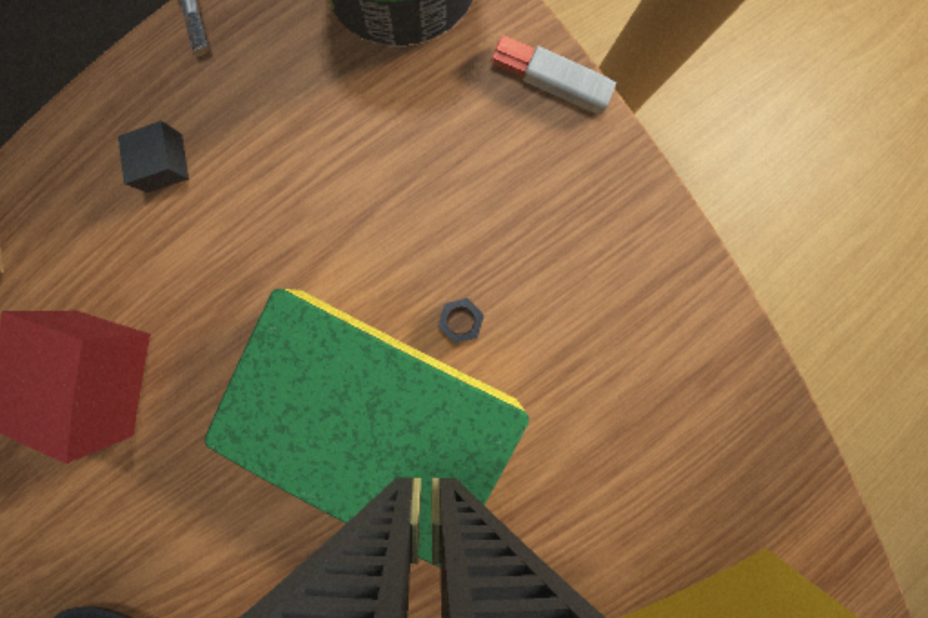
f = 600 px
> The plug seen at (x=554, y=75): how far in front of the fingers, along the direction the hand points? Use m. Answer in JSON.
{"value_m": 0.079}
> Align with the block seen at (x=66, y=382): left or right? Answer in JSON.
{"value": "left"}
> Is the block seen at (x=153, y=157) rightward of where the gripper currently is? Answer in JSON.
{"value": false}
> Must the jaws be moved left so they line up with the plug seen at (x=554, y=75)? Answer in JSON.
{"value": false}
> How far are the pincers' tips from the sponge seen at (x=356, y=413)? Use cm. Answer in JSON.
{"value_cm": 5.7}
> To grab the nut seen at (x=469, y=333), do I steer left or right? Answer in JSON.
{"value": "right"}
